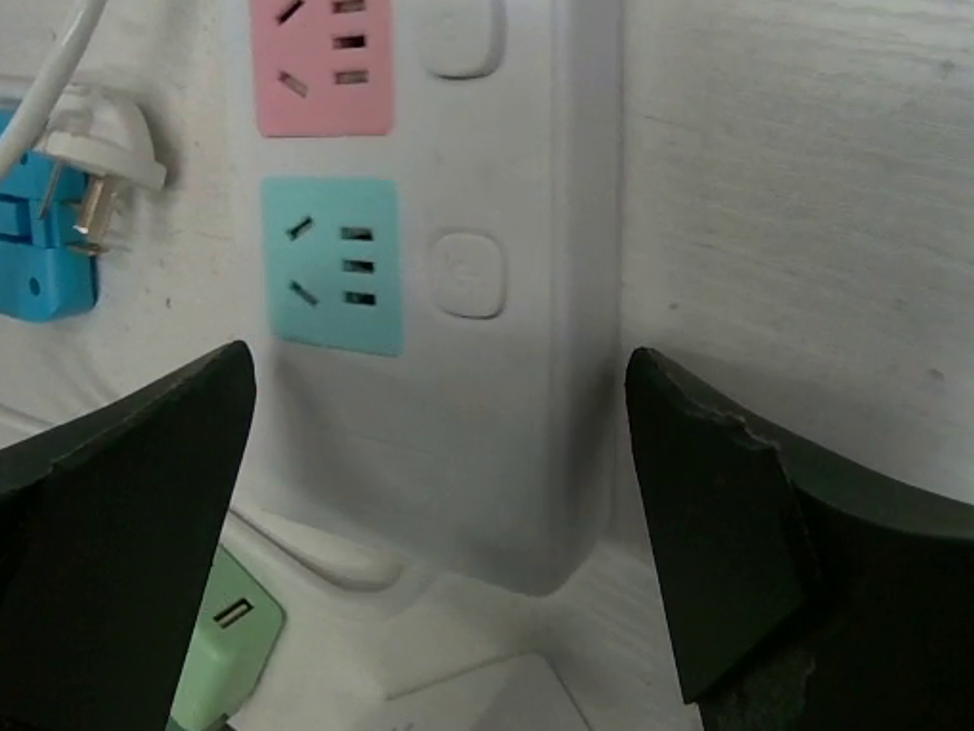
The white adapter at <517, 693> sits 178 millimeters from the camera.
For the fingers to line up with the white adapter at <517, 693>, the hand should shift 18 millimeters right.
